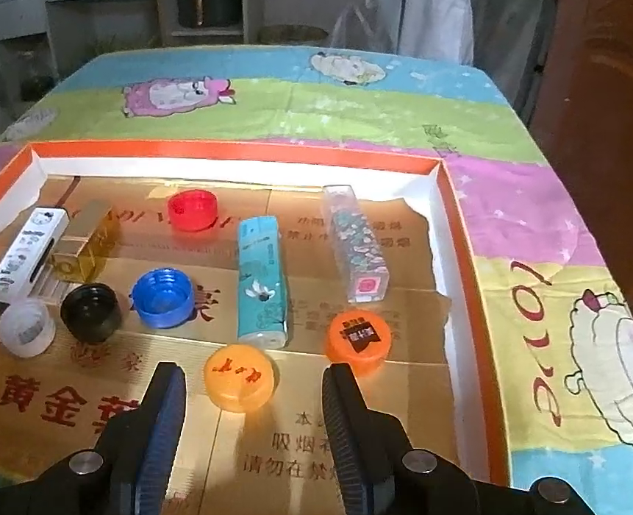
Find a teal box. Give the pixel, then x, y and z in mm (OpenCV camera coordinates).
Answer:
(262, 280), at (-26, 11, 219)

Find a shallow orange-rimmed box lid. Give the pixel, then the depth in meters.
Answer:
[476, 313], 0.201 meters

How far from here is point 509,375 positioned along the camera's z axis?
0.207 m

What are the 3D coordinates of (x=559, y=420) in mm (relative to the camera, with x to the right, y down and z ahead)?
(121, 78, 189)

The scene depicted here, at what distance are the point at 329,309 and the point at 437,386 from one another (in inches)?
2.60

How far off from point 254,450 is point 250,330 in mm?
54

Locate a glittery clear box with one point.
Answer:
[358, 240]

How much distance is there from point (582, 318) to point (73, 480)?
0.267m

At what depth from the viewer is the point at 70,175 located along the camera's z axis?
0.303 m

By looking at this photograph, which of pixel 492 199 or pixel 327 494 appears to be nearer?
pixel 327 494

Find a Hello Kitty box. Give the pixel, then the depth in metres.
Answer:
(23, 262), 0.217 metres

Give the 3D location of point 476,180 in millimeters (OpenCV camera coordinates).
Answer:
(126, -59, 335)

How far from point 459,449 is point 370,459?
4.55 inches

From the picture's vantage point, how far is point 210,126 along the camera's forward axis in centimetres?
37.1

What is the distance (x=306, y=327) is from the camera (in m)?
0.218

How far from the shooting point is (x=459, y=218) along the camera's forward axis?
24.1 cm

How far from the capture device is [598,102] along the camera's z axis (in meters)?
0.690

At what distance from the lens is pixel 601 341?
0.743 feet

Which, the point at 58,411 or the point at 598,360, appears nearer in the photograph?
the point at 58,411

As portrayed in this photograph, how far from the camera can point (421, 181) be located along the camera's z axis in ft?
0.953

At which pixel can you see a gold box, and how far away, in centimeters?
[86,243], 22.2 centimeters

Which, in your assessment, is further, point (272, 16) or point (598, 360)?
point (272, 16)
